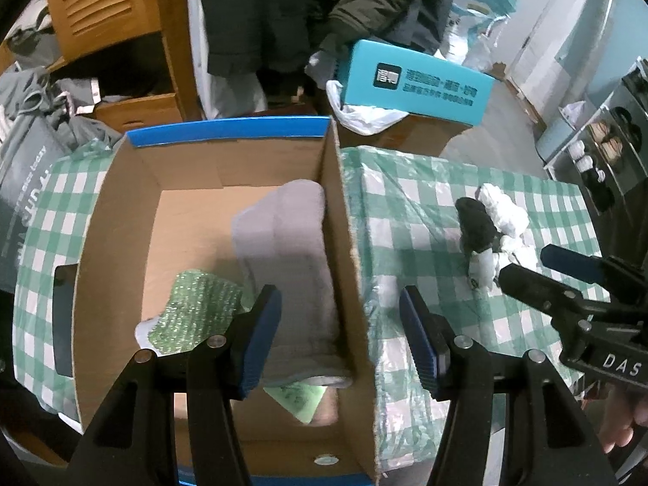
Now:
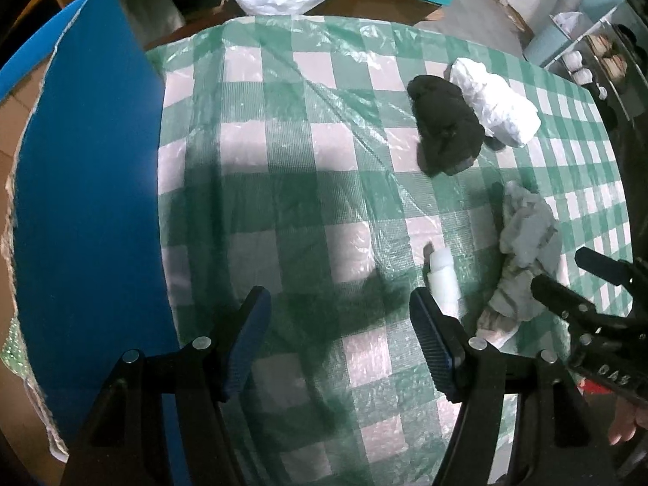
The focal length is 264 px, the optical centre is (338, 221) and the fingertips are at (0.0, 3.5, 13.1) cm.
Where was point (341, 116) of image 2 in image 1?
[423, 220]
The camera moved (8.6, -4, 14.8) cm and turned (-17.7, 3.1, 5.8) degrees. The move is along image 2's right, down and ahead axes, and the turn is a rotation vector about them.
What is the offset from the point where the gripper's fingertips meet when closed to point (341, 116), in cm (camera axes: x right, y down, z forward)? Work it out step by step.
Match in image 1: (423, 220)
Lens distortion: too large to triangulate
Estimated depth: about 17.4 cm
Right of the camera: about 0.2 cm
Down from the camera: about -7.4 cm
Offset = (right, down, depth) - fingertips = (0.2, -7.4, 17.4) - (0.0, 3.5, 13.1) = (0.2, -10.9, 4.3) cm
Would closing now pinch that exact spot? no
